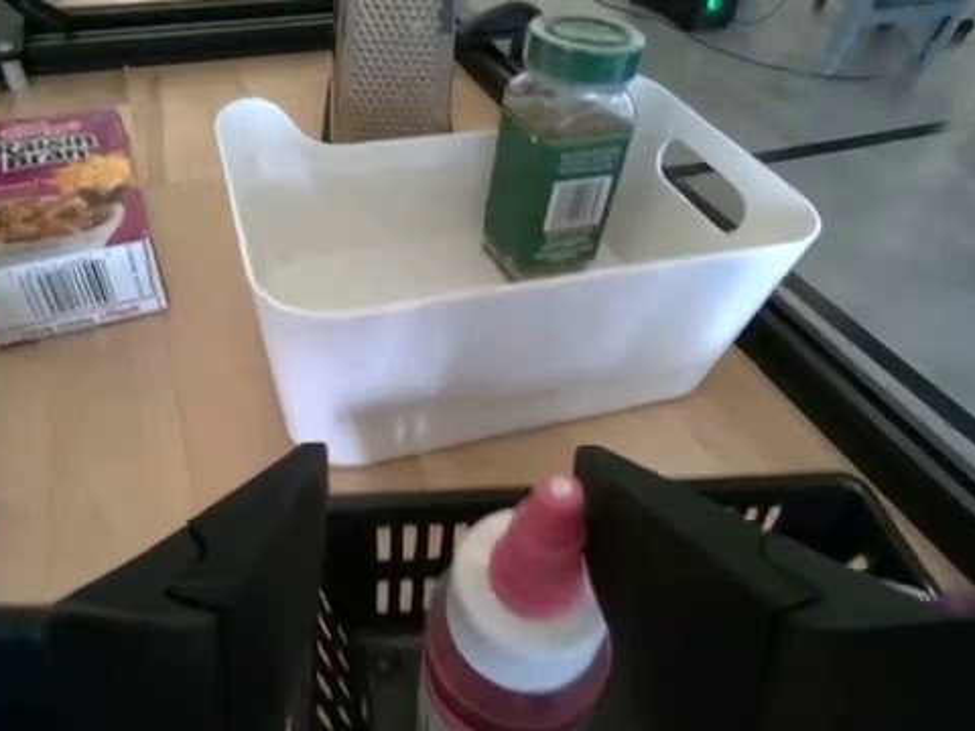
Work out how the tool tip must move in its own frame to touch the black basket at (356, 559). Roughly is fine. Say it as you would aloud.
Twenty-one millimetres left, then fifty-six millimetres down, then fifty-one millimetres forward.

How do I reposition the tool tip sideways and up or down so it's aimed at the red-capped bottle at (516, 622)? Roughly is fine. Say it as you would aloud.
Nine millimetres right, then twenty-one millimetres down.

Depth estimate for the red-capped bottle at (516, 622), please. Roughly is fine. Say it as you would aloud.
One hundred six millimetres.

